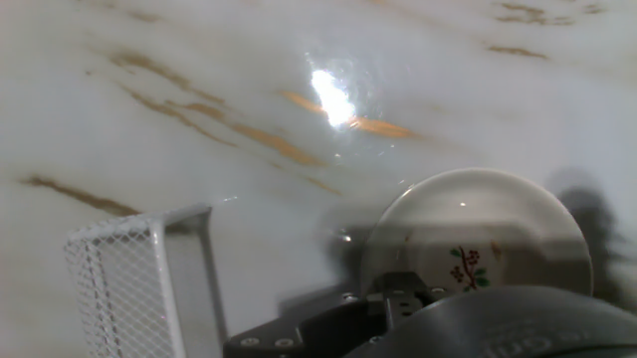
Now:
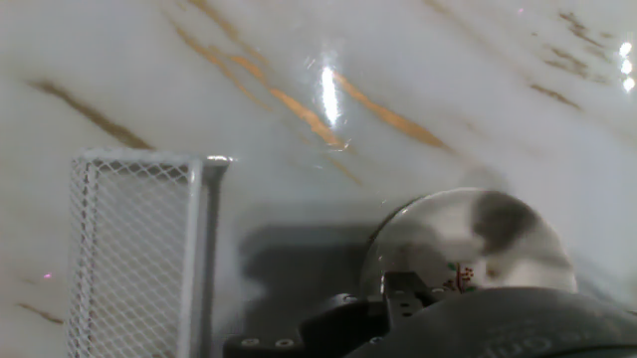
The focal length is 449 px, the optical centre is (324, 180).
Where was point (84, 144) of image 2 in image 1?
[79, 224]
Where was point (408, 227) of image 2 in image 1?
[398, 223]
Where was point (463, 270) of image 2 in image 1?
[468, 254]
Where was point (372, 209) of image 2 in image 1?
[361, 216]
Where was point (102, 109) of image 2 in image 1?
[86, 188]
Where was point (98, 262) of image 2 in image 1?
[118, 328]
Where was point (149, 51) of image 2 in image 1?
[113, 122]
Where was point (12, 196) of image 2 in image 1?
[30, 286]
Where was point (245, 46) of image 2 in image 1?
[198, 92]
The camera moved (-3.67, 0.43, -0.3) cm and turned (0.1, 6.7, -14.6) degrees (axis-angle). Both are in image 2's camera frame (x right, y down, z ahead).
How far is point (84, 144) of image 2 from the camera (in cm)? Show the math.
Same point in image 1: (79, 224)
Lens distortion: small
Without the rotation = (79, 224) rotated by (-0.1, -6.7, 14.6) degrees = (3, 153)
Shift in x = 3 - 84 = -81 px
Pixels from centre = 3 - 324 = -321 px
Depth = (focal length * move right - pixels from centre * move ahead) / shift = (449 * (-3.67) - (-321) * (-0.3)) / (-81) = (-1647.83 - 96.3) / (-81) = -1744.13 / (-81) = 21.5 cm
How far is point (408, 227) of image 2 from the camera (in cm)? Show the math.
Same point in image 1: (398, 223)
Lens distortion: small
Without the rotation = (398, 223) rotated by (-0.1, -6.7, 14.6) degrees = (332, 234)
Shift in x = 332 - 408 = -76 px
Pixels from centre = 332 - 324 = 8 px
Depth = (focal length * move right - pixels from centre * move ahead) / shift = (449 * (-3.67) - 8 * (-0.3)) / (-76) = (-1647.83 - (-2.4)) / (-76) = -1645.43 / (-76) = 21.7 cm
